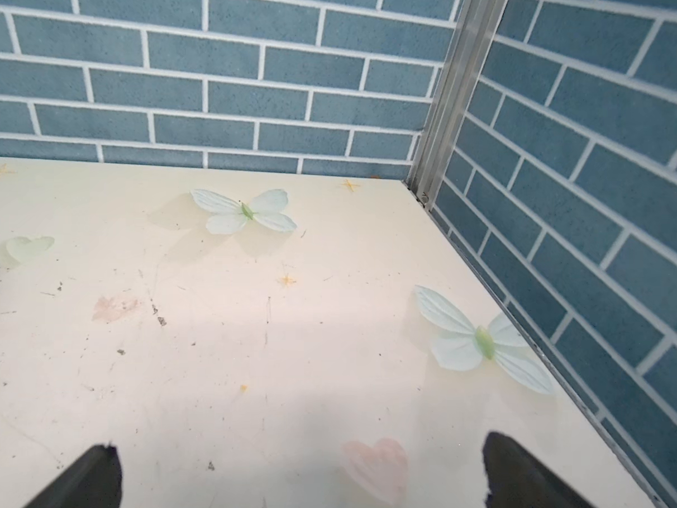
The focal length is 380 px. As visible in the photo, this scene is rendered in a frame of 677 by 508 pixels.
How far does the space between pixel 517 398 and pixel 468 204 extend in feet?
0.91

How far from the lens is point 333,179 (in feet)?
1.57

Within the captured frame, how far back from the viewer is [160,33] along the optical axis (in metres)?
0.37

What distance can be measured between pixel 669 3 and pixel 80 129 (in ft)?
1.80

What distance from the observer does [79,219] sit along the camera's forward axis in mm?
315

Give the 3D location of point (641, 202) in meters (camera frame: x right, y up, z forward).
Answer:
(0.232, 0.039, 0.324)

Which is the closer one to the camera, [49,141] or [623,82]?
[623,82]

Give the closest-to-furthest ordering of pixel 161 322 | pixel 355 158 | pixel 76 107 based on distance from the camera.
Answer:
pixel 161 322 < pixel 76 107 < pixel 355 158

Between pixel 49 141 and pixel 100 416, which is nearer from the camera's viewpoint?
pixel 100 416

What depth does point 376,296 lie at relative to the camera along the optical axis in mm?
329

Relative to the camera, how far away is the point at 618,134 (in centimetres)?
33.7

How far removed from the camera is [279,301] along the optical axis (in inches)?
11.70

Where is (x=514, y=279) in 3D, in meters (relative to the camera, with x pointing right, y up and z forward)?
(0.189, -0.025, 0.443)

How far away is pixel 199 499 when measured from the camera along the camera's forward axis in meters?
0.18

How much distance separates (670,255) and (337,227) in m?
0.26

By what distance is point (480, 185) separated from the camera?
488 millimetres

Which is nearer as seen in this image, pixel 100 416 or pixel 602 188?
pixel 100 416

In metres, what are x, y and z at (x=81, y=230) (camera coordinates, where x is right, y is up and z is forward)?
(-0.227, 0.019, 0.306)

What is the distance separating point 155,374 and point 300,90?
1.114ft

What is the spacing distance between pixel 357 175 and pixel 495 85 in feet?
0.62

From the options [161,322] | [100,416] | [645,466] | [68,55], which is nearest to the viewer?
[100,416]

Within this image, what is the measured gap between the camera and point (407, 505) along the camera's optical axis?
0.676 feet

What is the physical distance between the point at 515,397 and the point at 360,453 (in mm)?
124
